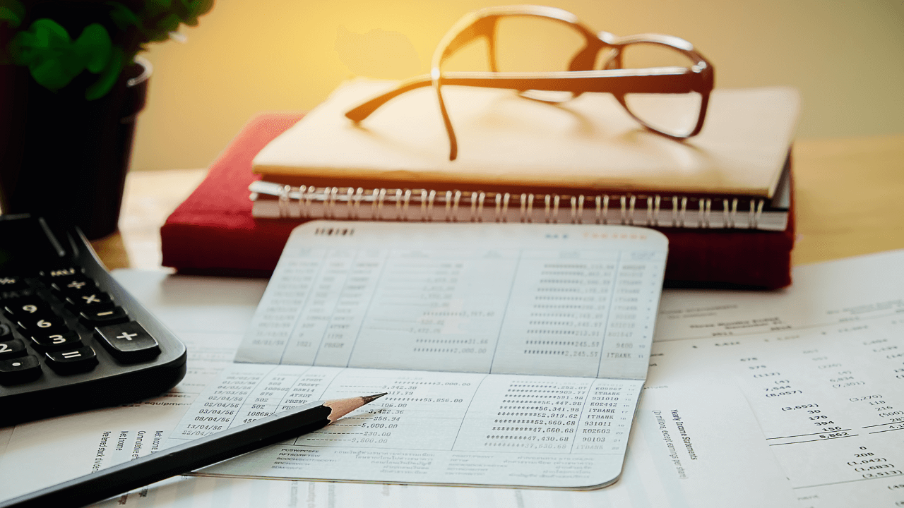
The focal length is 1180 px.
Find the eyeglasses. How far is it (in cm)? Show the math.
Location: (592, 68)
Edge pixels: (348, 111), (712, 81)
Apparent size = √((712 - 348)² + (111 - 81)²) = 365 px
Actual size ≈ 13.5 cm
Depth = focal length × actual size / apparent size = 1180 × 13.5 / 365 = 43.6 cm
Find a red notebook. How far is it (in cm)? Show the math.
Location: (264, 240)
Edge pixels: (174, 212), (788, 262)
Apparent size = √((788 - 174)² + (262 - 212)²) = 616 px
Actual size ≈ 20.9 cm
Depth = focal length × actual size / apparent size = 1180 × 20.9 / 616 = 40.0 cm
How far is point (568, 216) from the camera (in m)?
0.389
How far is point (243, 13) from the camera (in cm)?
61.6
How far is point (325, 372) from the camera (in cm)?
34.5
